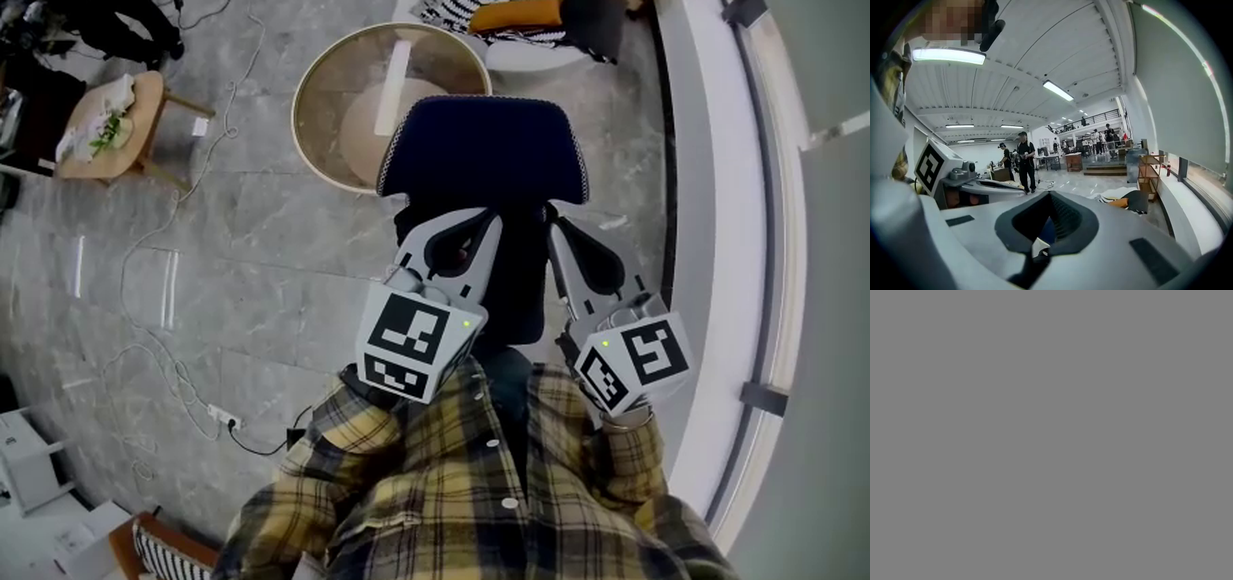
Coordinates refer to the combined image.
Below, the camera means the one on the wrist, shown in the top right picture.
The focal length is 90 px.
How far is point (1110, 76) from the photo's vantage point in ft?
5.63

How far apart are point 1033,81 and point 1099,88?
221.0 centimetres

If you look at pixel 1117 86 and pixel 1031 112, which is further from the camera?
pixel 1031 112

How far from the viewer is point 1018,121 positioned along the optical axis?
168.57 inches

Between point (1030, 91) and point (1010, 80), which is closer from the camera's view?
point (1010, 80)

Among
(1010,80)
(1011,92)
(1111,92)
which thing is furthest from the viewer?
(1111,92)

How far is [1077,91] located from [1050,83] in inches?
53.33

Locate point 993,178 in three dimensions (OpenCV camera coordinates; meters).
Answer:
(-1.857, 0.972, 2.343)

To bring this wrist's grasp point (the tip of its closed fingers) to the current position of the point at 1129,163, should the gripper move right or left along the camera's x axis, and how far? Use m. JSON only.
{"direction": "right", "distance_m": 1.798}

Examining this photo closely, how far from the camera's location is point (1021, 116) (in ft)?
11.53

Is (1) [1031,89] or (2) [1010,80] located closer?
(2) [1010,80]

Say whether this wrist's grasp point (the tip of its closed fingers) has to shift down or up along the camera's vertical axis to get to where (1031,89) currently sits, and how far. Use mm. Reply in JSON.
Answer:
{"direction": "up", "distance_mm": 1699}

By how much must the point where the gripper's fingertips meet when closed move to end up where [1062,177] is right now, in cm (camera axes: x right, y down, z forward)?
(41.4, 105.1, 294.2)

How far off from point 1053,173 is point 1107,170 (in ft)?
7.14

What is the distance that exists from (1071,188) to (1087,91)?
3142mm

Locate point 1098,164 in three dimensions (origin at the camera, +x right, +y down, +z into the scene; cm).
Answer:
(185.5, 65.9, 307.4)

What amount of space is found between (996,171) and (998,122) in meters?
2.68

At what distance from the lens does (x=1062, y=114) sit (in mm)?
3920

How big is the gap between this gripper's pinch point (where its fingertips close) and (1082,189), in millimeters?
2250

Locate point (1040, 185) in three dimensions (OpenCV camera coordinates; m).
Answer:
(-0.360, 1.229, 2.636)

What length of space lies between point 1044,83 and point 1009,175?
271.4 centimetres

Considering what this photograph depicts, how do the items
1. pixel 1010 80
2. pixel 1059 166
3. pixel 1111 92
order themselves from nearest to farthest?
pixel 1010 80 → pixel 1111 92 → pixel 1059 166

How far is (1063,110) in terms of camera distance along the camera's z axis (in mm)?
3798

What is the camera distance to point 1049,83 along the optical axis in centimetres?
158.4

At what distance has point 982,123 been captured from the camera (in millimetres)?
3294

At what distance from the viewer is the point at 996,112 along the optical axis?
2733 mm

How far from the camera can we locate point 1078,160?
3395 millimetres
